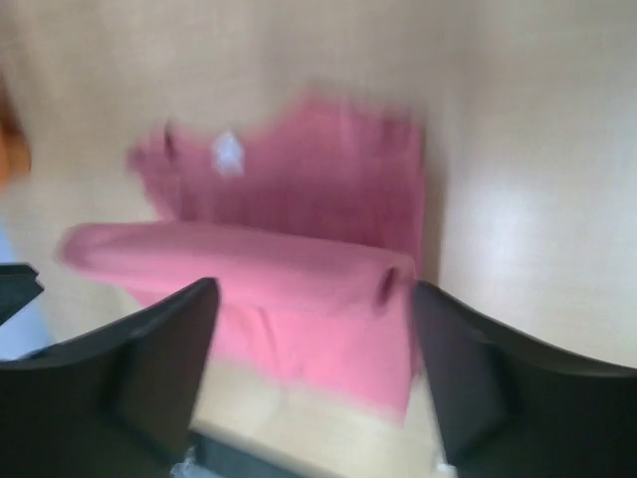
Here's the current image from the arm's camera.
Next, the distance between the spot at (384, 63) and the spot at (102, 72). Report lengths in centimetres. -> 27.3 centimeters.
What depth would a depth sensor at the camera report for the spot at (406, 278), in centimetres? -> 26.5 centimeters.
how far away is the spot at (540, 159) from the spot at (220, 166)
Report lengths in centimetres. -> 24.1 centimeters.
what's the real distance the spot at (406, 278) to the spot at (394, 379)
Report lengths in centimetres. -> 11.3 centimeters.
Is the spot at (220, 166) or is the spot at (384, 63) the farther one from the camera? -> The spot at (220, 166).
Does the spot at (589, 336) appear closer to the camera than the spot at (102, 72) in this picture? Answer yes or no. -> Yes.
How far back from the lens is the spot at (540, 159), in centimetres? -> 22.1 centimeters.
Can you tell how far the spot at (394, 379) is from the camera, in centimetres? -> 32.9 centimeters.
